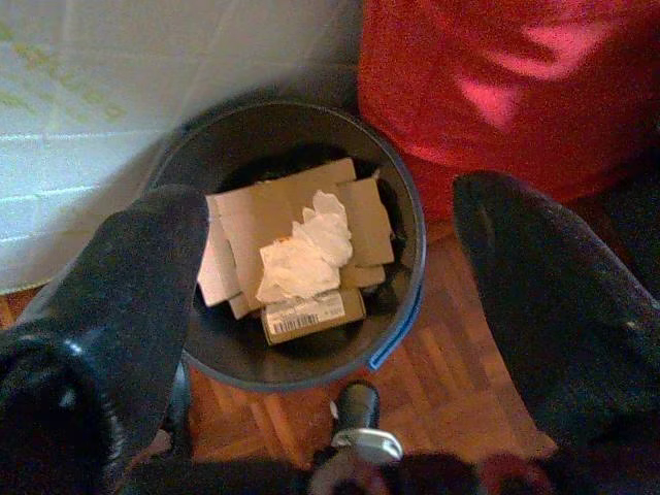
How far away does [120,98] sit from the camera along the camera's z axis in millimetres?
332

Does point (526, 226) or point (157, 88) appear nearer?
point (526, 226)

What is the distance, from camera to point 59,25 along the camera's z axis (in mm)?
246

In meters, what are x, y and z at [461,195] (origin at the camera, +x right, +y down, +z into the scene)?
(0.032, -0.012, 0.097)

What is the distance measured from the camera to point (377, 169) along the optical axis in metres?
0.43

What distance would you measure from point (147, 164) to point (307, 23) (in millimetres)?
229

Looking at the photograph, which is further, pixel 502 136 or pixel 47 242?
pixel 47 242

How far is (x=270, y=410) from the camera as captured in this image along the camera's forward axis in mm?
664

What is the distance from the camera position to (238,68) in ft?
1.21

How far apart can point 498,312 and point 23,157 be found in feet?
1.31

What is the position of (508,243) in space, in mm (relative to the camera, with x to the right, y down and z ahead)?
(34, 0, 75)

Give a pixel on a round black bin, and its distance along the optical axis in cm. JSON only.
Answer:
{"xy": [397, 206], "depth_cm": 43.3}

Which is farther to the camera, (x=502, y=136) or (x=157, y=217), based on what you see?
(x=502, y=136)

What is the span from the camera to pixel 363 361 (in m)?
0.39

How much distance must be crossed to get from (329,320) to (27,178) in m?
0.34

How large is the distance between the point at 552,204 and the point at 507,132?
318 millimetres

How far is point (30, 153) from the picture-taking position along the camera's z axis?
1.125ft

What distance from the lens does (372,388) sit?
652 mm
